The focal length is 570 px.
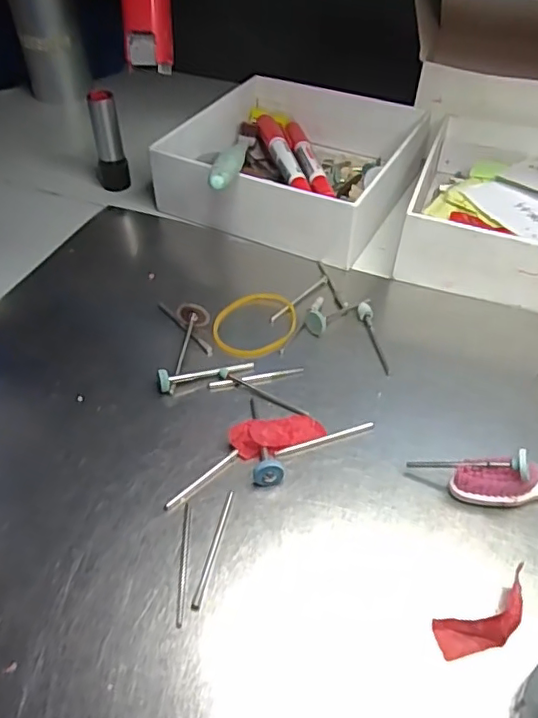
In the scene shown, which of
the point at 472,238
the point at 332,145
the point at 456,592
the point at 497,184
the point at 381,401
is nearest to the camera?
the point at 456,592

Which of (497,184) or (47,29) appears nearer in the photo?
(497,184)

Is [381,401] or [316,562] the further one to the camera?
[381,401]

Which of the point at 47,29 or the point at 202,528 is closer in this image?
the point at 202,528

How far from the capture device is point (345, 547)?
20.4cm

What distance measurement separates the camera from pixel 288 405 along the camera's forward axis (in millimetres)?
247

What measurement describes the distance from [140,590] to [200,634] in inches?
1.01

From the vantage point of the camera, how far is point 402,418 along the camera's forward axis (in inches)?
9.55

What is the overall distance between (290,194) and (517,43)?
0.749 ft

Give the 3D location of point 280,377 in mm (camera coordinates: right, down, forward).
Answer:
(5, 8, 260)

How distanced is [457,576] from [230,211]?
0.229 m

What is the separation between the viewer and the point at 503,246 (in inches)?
10.99

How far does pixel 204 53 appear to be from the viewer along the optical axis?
46.7 cm

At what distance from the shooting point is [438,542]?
0.670 feet

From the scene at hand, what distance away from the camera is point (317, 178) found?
12.91 inches

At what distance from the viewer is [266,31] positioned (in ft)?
1.525

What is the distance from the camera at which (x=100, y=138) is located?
1.168 feet

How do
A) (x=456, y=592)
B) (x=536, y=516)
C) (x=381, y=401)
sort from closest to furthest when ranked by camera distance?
(x=456, y=592)
(x=536, y=516)
(x=381, y=401)

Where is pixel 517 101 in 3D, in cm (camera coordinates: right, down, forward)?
(15.7, -16.2, 35.8)

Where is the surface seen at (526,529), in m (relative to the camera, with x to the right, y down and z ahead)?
(0.094, 0.062, 0.207)

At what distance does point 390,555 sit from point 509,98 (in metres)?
0.302

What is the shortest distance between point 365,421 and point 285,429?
0.113 ft

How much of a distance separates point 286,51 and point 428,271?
0.944 feet
